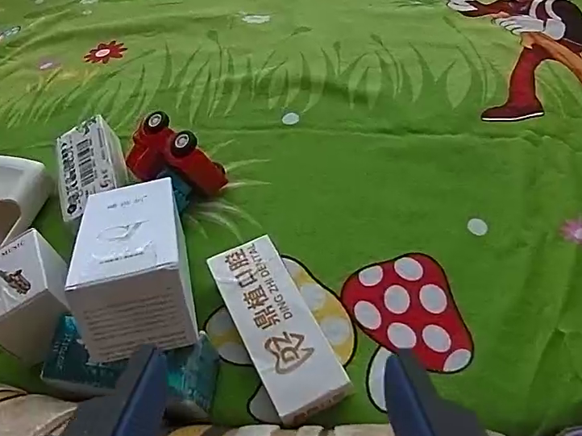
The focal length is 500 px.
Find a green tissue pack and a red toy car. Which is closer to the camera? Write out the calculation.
Green tissue pack: at (70, 373), depth ≈ 18.4 cm
Red toy car: at (160, 147), depth ≈ 24.6 cm
Comparison: 18.4 < 24.6
Closer: green tissue pack
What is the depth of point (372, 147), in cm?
26.5
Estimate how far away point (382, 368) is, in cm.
19.4
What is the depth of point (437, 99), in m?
0.280
